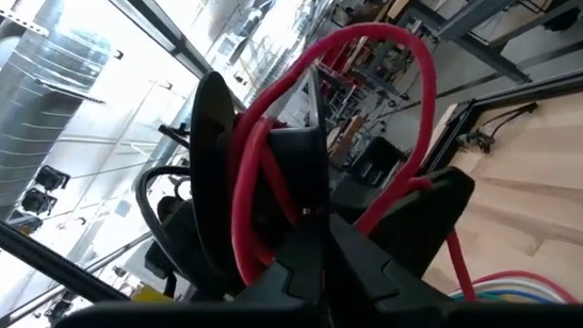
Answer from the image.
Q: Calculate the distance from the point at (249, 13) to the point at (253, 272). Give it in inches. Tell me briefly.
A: A string stretched from the point at (249, 13) to the point at (253, 272) would measure 208.6 inches.
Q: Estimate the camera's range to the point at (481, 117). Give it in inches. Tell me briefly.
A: In this image, the depth of the point at (481, 117) is roughly 26.1 inches.
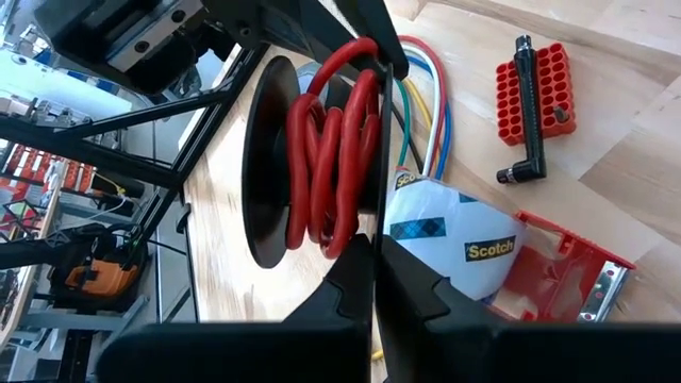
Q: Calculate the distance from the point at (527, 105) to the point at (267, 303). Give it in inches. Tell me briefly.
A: A string stretched from the point at (527, 105) to the point at (267, 303) would measure 12.9 inches.
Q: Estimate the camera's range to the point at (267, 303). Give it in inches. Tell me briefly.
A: In this image, the depth of the point at (267, 303) is roughly 15.6 inches.
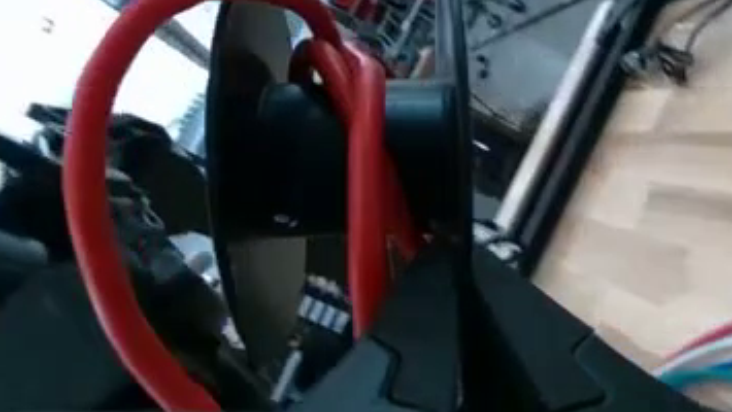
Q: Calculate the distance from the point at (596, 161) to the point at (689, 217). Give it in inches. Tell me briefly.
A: A string stretched from the point at (596, 161) to the point at (689, 217) would measure 7.4 inches.
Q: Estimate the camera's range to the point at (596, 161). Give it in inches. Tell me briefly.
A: In this image, the depth of the point at (596, 161) is roughly 24.9 inches.
